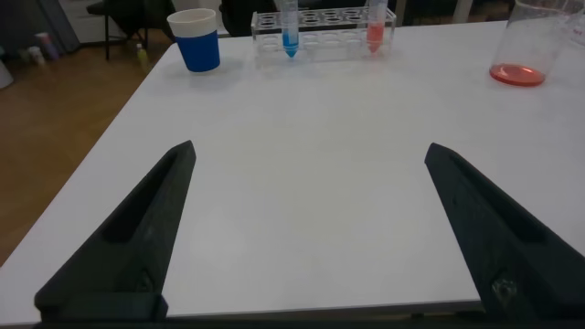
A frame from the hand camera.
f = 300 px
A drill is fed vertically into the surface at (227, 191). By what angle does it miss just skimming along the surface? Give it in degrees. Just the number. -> 90
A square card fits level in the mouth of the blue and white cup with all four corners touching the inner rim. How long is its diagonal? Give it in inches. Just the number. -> 2.7
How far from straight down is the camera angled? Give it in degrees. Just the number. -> 47
